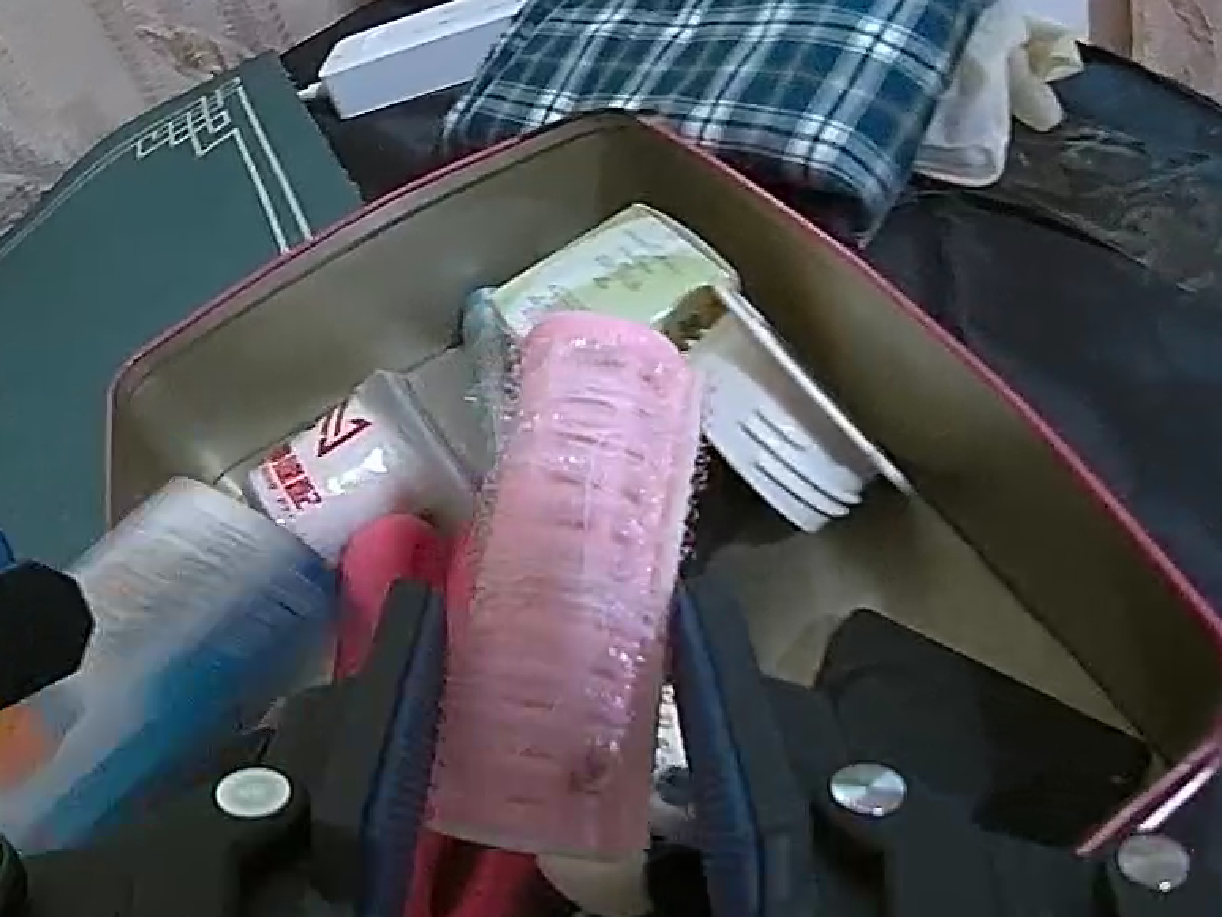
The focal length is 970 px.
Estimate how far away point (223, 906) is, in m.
0.064
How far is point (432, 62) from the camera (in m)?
0.470
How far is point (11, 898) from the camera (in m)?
0.062
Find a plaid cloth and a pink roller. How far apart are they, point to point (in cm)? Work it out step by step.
Plaid cloth: pixel (780, 5), depth ≈ 27.7 cm
Pink roller: pixel (552, 690), depth ≈ 10.9 cm
Offset in the image plane ≈ 16.2 cm
Depth offset = 27.7 - 10.9 = 16.8 cm
Total distance = sqrt(offset in the image plane^2 + depth offset^2) = sqrt(16.2^2 + 16.8^2) = 23.3 cm
